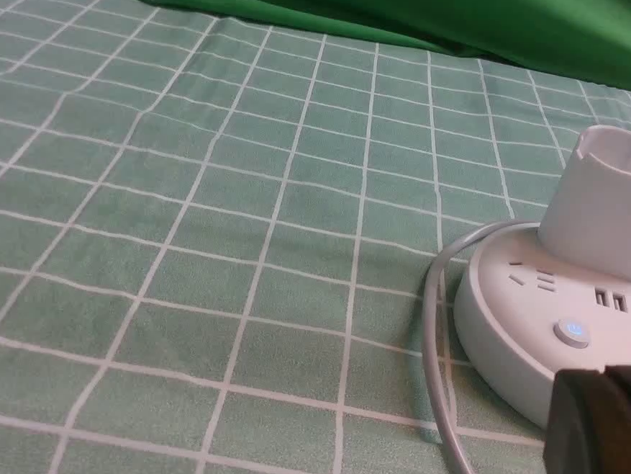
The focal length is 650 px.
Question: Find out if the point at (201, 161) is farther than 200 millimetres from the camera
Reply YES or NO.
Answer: YES

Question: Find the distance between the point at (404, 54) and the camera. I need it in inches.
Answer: around 23.5 inches

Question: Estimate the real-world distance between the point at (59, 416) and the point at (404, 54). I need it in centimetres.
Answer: around 45.6 centimetres

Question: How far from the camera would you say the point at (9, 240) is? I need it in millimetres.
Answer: around 322 millimetres

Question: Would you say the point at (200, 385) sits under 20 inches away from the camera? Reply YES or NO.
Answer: YES

